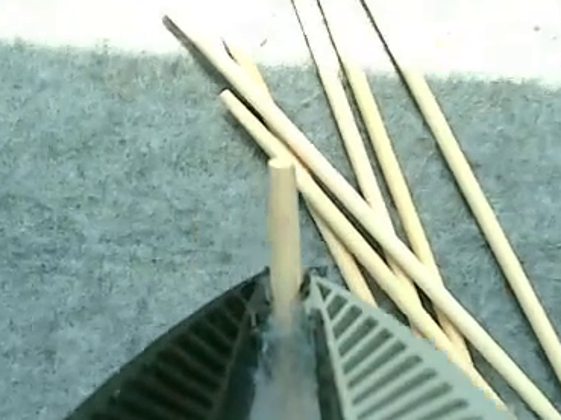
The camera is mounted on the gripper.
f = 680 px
[request] In this picture, how far from the camera is the spot at (472,32)? No need to be exact. Answer in a sentence.
[reply] In this image, the depth of the spot at (472,32) is roughly 23 cm.
[request] is the spot at (479,202) further away than 49 cm from cam
(Y/N)
[reply] N.
[request] How much distance separates the camera from the spot at (122,65)? No need to be exact. Answer in a sentence.
[reply] Measured from the camera, the spot at (122,65) is 23 cm away.
[request] What's the camera's distance to the spot at (166,281)? No need to be exact. Answer in a sentence.
[reply] The spot at (166,281) has a depth from the camera of 22 cm.
[request] Say the depth of the spot at (169,196). No need to be exact. Answer in a sentence.
[reply] The distance from the camera to the spot at (169,196) is 22 cm.
